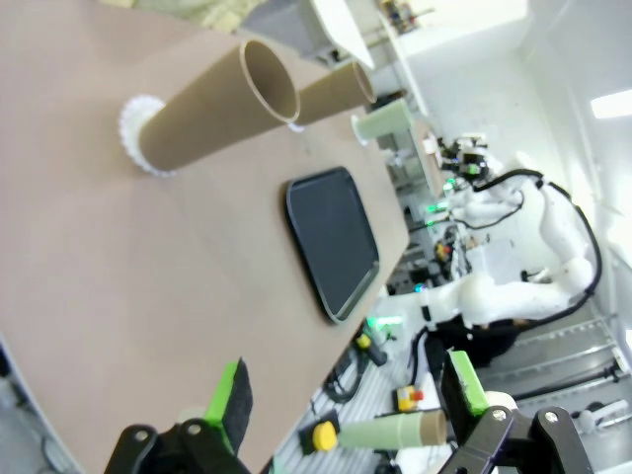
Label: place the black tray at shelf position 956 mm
1. Say which is nearer to the lens: the wide matte beige-brown table at pixel <119, 286> or pixel <523, 227>.
The wide matte beige-brown table at pixel <119, 286>
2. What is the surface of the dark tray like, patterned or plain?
Plain, with no pattern
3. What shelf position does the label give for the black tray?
956 mm
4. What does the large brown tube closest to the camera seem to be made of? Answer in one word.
Cardboard
5. Is pixel <445, 314> in excess of 50 centimeters from the lens? Answer yes or no.
Yes
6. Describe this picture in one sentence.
A gripper with green-tipped fingers is over a brown table holding cardboard-coloured tubes and a dark tray, with white robot arms and lab equipment in the background.
